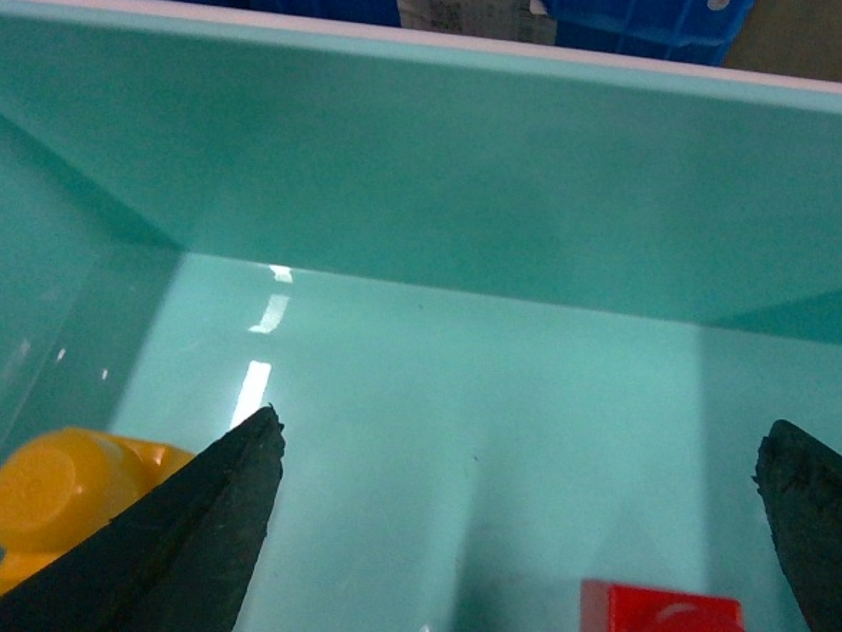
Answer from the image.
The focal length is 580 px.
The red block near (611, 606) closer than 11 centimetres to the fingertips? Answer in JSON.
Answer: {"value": true}
